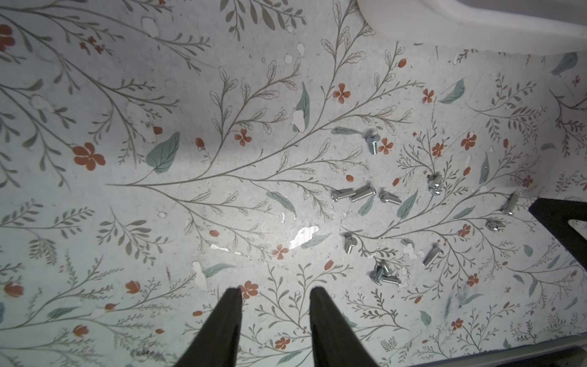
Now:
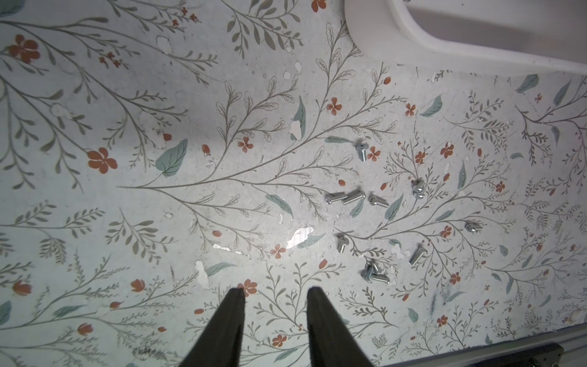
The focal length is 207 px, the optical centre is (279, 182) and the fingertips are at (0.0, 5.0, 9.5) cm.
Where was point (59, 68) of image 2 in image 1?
[36, 55]
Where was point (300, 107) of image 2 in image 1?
[303, 95]
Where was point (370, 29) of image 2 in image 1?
[385, 1]
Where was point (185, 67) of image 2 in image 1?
[175, 52]
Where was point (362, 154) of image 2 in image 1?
[372, 146]
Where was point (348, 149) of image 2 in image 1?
[357, 141]
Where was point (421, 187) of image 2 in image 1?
[438, 183]
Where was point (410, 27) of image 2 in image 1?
out of view
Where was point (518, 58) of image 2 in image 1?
[563, 30]
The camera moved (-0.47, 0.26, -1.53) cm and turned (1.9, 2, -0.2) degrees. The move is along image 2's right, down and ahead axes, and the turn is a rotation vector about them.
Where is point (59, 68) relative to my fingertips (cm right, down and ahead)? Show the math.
Match in image 1: (36, 55)
Lens distortion: small
With the camera's turn undone = (36, 55) rotated by (-1.9, -2, 0.2) degrees = (24, 58)
Disparity in x = 24 − 59 = -35 px
Pixels from centre = 24 − 279 = -255 px
Depth = (focal length × move right − pixels from centre × move ahead) / disparity = (207 × (-0.47) − (-255) × (-1.53)) / (-35) = (-97.29 − 390.15) / (-35) = -487.44 / (-35) = 13.9 cm
Right of the camera ≈ -14.9 cm
Down from the camera ≈ -7.3 cm
Offset = (right, down, depth) − fingertips = (-14.9, -7.3, 13.9) − (0.0, 5.0, 9.5) = (-14.9, -12.3, 4.4) cm
Would closing now pinch that exact spot? no
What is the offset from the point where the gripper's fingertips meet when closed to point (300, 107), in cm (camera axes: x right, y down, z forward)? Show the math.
Match in image 1: (303, 95)
Lens distortion: small
With the camera's turn undone = (303, 95) rotated by (-1.9, -2, 0.2) degrees = (296, 103)
Disparity in x = 296 − 300 = -4 px, too small to triangulate
Depth ≈ 17.8 cm
Right of the camera ≈ 1.8 cm
Down from the camera ≈ -6.1 cm
Offset = (right, down, depth) − fingertips = (1.8, -6.1, 17.8) − (0.0, 5.0, 9.5) = (1.8, -11.1, 8.3) cm
Would closing now pinch that exact spot? no
